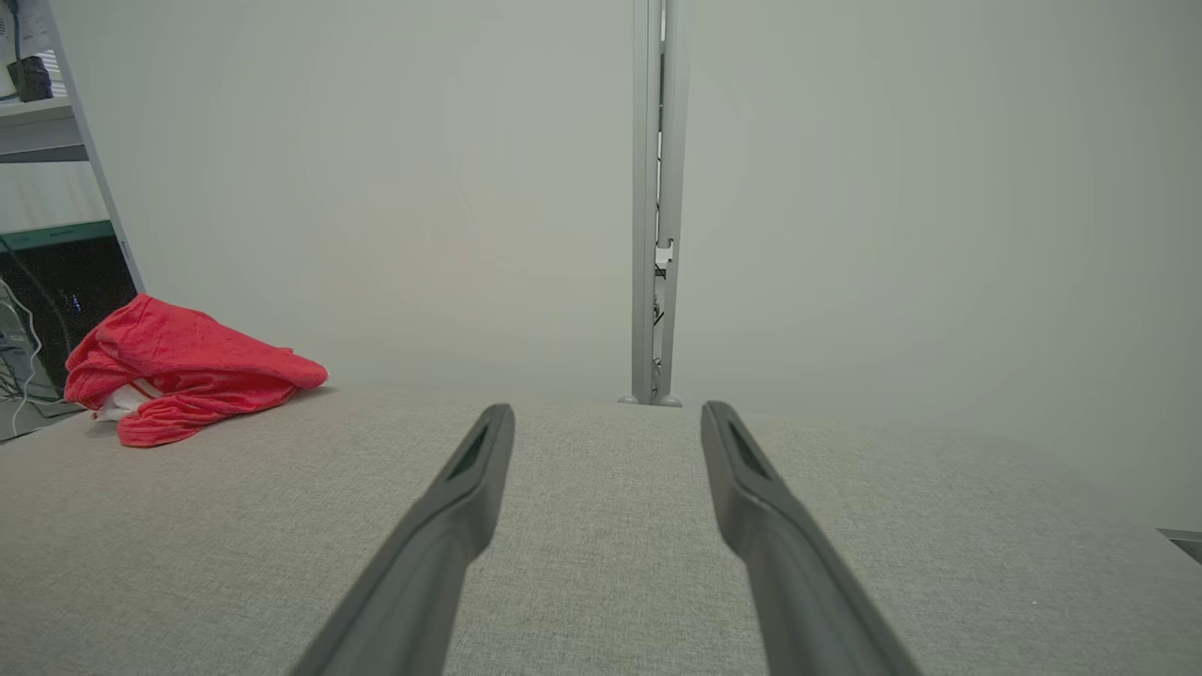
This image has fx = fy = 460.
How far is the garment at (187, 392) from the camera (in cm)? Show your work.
Actual size ≈ 13.0 cm
Opposite edges: (166, 444), (217, 321)
Size in pixels = sqrt((217 - 166)^2 + (444 - 321)^2) = 133 px
Depth = focal length * actual size / size in pixels = 460 * 13.0 / 133 = 45.0 cm
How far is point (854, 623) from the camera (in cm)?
5.8
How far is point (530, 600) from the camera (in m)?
0.252
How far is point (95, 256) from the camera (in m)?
1.435
